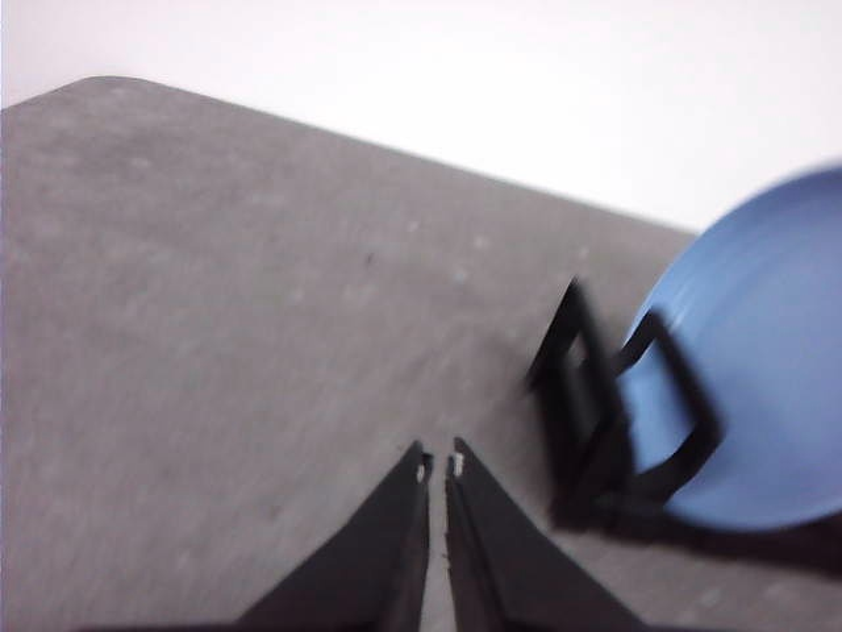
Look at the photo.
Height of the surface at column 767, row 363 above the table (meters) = 0.082
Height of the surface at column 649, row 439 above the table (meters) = 0.027
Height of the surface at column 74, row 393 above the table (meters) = 0.000
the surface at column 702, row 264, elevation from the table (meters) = 0.097
